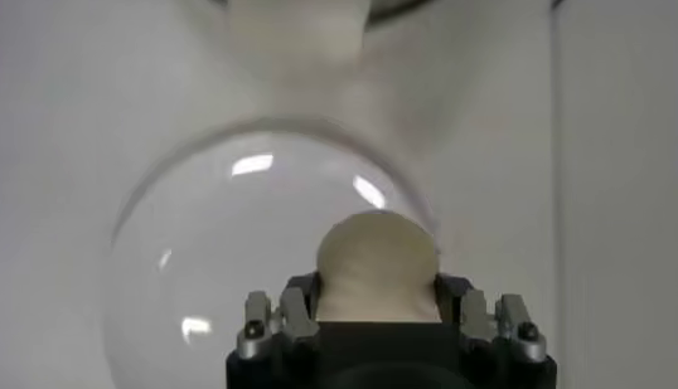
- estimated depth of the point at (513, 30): 47 cm
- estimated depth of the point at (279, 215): 41 cm
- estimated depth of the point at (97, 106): 40 cm
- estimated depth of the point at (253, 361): 14 cm
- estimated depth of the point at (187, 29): 42 cm
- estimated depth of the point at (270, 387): 13 cm
